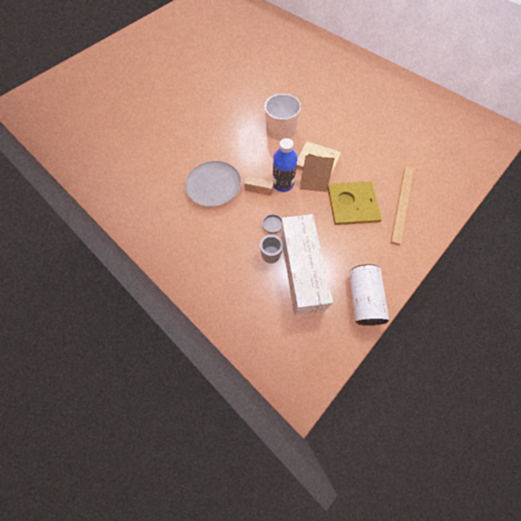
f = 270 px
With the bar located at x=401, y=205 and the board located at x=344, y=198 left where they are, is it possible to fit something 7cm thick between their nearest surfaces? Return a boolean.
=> false
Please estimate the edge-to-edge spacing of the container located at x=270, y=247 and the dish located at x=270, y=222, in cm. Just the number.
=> 3
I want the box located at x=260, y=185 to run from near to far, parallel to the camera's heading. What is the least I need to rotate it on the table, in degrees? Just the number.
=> 72
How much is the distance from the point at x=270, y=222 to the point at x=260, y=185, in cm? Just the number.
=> 10
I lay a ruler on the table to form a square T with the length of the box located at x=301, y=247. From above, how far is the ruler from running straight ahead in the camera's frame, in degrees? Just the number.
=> 83
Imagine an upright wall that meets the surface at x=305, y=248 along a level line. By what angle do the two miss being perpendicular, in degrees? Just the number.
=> 0
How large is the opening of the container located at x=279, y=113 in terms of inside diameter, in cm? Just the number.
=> 10
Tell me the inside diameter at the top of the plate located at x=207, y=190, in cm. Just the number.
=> 15
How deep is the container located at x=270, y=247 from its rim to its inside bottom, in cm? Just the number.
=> 5
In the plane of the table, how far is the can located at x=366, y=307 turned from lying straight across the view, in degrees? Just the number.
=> 89
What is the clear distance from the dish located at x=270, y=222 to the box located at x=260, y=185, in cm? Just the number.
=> 6
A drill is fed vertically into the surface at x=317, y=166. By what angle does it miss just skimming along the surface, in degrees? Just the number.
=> 17
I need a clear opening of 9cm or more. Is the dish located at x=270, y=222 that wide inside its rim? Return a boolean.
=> false
